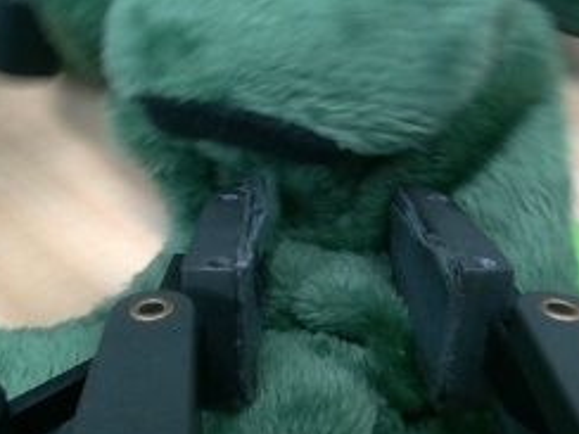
Taking depth into account, the spot at pixel (416, 328) and the spot at pixel (143, 112) are 6.2 centimetres apart.
The estimated depth of the spot at pixel (399, 326) from the camera is 8.7 centimetres.
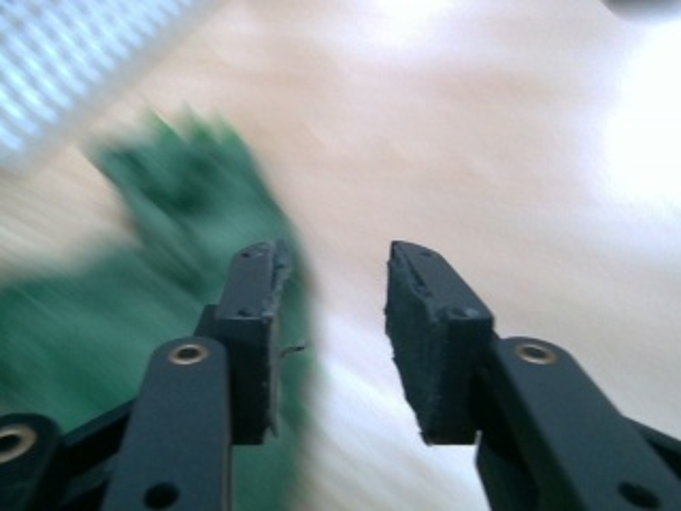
Taking depth into account, the spot at pixel (567, 292) and the spot at pixel (464, 28) are 20.8 centimetres apart.
The estimated depth of the spot at pixel (86, 297) from the camera is 23.4 centimetres.
